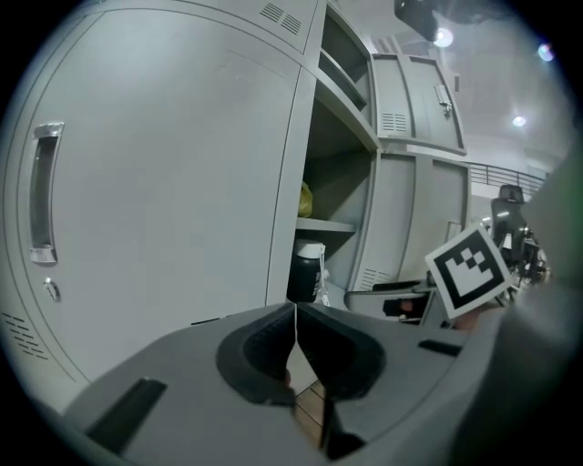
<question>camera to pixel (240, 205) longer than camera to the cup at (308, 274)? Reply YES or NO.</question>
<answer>NO</answer>
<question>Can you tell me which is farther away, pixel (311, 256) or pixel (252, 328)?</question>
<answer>pixel (311, 256)</answer>
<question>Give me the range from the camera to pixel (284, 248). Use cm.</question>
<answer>~15 cm</answer>
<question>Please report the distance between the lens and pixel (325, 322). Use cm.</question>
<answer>~7 cm</answer>
